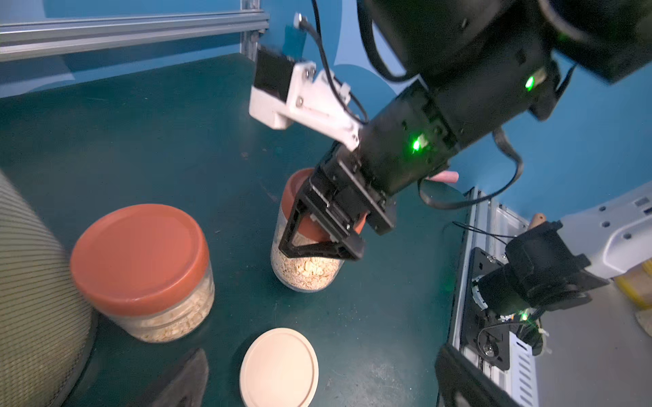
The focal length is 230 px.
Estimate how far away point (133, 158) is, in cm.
32.7
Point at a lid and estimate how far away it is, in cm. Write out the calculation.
Pixel: (139, 259)
Endpoints: (115, 211), (164, 309)
Size in the image = √((164 - 115)² + (309 - 211)²) = 110 px
Physical size ≈ 8.0 cm
Distance from the camera = focal length · physical size / size in the image = 230 · 8.0 / 110 = 16.7 cm
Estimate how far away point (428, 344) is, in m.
0.307
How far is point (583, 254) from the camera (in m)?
0.263
